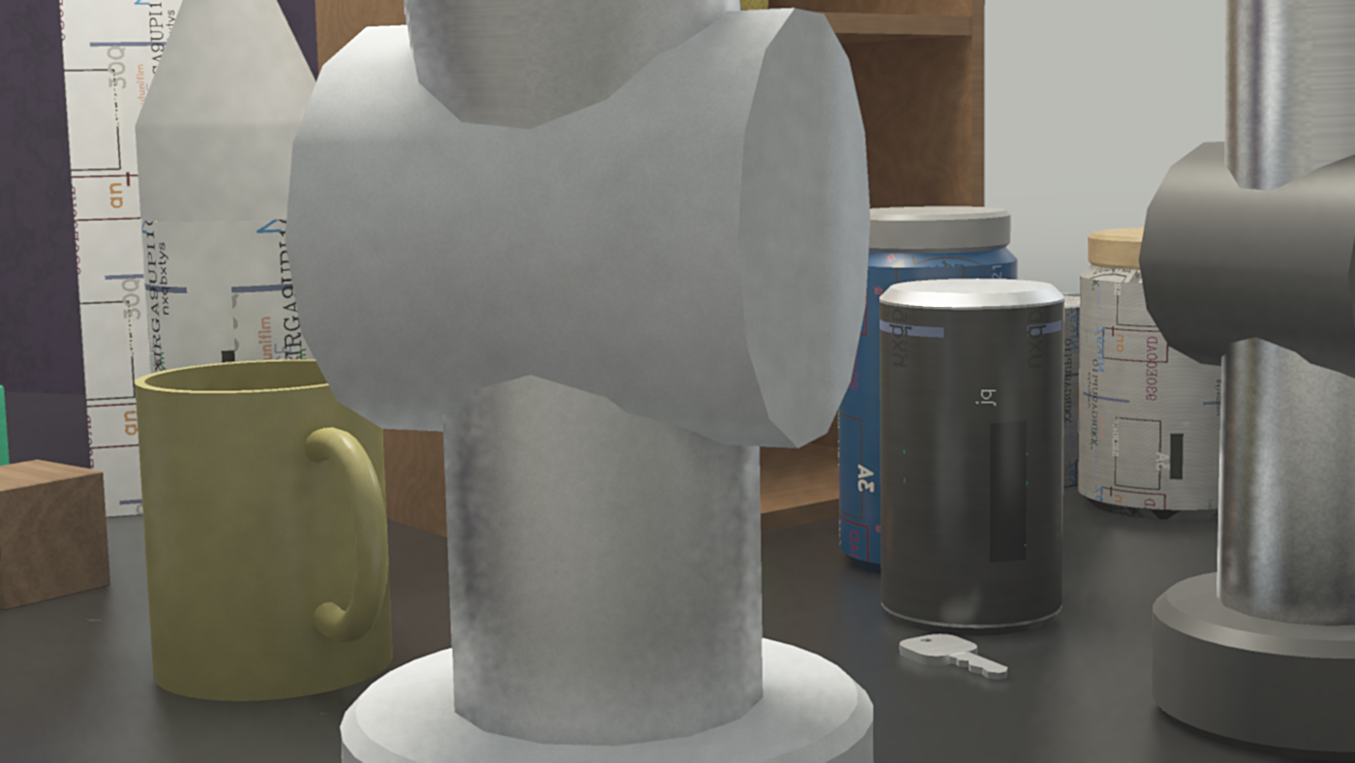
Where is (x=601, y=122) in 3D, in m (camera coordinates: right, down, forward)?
(-0.017, -0.058, 0.411)

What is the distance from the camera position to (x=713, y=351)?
16.03 inches

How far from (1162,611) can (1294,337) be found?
9.5 cm

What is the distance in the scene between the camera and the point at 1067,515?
845 mm

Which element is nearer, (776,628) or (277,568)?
(277,568)

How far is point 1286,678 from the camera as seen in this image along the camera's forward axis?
517mm

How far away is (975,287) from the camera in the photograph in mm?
660

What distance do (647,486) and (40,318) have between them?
13.123 ft

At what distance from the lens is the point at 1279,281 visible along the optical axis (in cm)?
51.2

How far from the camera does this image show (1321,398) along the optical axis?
52.2cm

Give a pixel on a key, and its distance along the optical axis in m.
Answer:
[950, 655], 0.619 m

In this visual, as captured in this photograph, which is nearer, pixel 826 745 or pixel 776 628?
pixel 826 745

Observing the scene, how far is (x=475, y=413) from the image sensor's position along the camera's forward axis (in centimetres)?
44.2

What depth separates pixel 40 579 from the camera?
28.61 inches

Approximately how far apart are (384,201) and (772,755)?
0.520 feet

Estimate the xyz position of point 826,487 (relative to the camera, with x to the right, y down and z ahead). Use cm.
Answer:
(7.1, 5.1, 87.7)

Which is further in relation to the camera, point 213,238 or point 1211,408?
point 1211,408

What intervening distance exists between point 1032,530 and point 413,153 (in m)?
0.309
